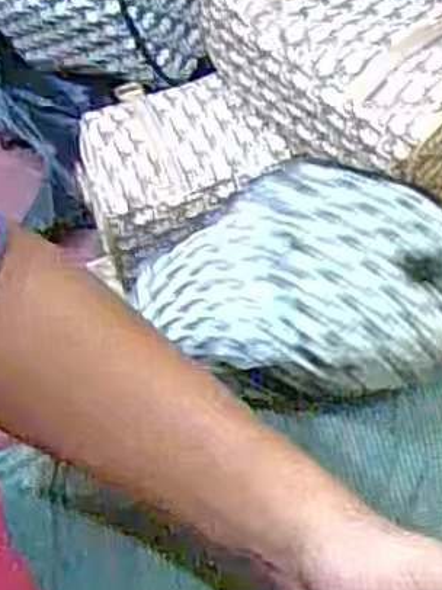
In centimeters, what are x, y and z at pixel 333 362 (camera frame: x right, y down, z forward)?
(6.0, 3.6, 49.6)

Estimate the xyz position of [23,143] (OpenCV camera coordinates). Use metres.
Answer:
(-0.199, -0.154, 0.949)

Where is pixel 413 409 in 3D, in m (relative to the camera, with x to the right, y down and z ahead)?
(0.116, 0.068, 0.562)

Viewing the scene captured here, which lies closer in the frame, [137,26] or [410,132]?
[410,132]

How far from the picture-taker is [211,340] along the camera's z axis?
1.787 ft

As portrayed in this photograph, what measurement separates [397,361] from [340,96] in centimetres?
22.3

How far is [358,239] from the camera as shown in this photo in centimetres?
52.2

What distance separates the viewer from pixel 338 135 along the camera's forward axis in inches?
26.21

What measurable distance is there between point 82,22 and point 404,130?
1.108 ft

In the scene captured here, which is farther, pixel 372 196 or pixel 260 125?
pixel 260 125

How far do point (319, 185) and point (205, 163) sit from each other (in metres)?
0.237

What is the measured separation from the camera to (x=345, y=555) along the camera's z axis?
38.8cm

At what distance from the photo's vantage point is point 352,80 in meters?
0.647

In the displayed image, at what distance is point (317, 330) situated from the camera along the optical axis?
493 millimetres

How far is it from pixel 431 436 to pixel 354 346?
108 millimetres

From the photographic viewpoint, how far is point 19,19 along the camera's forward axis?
88.9 cm

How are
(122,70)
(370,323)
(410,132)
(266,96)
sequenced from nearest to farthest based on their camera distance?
1. (370,323)
2. (410,132)
3. (266,96)
4. (122,70)

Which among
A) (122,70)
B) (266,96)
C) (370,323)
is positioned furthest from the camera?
(122,70)

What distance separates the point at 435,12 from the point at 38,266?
41.1 centimetres

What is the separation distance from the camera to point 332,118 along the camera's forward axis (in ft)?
2.172

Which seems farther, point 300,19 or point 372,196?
point 300,19

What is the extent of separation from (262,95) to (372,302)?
0.273 m

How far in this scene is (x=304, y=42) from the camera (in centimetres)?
66.5
